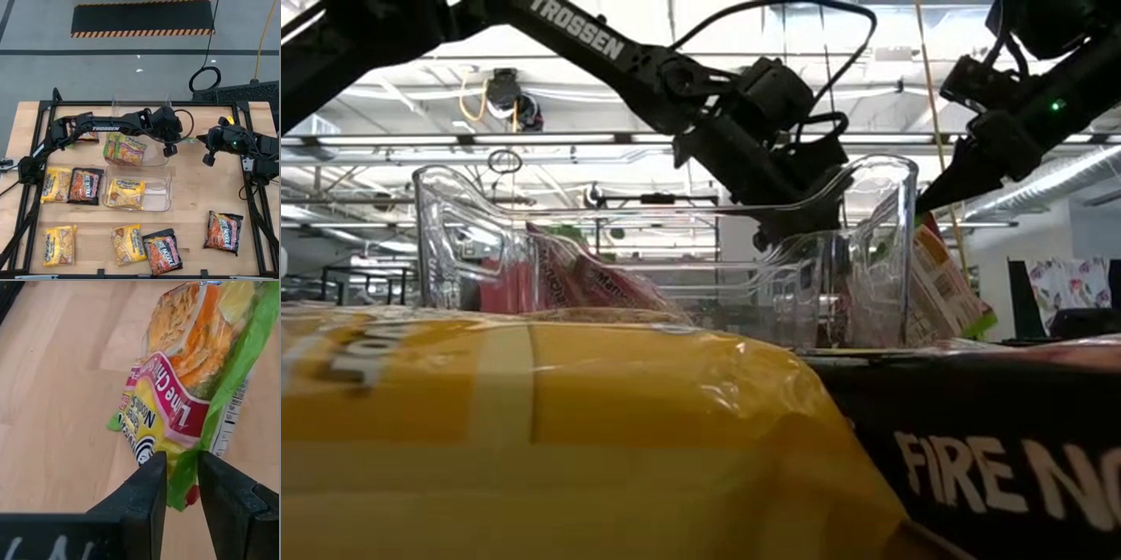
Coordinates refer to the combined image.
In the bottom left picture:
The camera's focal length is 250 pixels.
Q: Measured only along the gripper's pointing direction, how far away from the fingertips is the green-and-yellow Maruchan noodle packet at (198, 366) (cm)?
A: 0.7 cm
